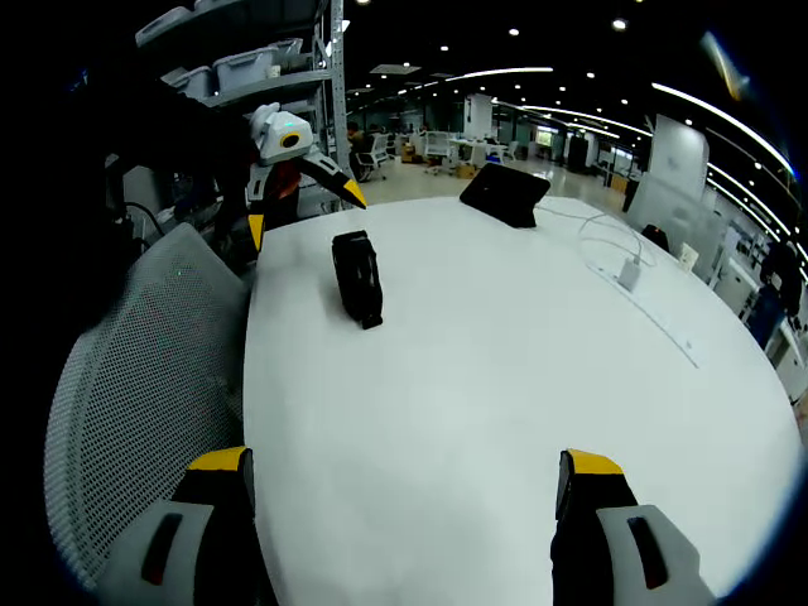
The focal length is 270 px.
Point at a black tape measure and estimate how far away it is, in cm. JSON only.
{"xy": [351, 249], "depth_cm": 28.8}
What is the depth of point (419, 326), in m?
0.297
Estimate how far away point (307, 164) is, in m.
0.319
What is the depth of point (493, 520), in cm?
14.3
